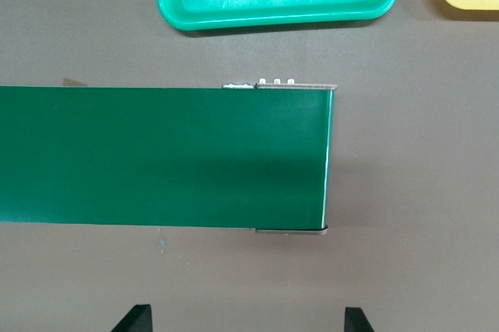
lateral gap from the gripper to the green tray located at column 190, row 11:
left by 0.079 metres
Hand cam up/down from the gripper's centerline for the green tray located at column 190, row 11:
up
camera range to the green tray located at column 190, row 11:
0.362 metres
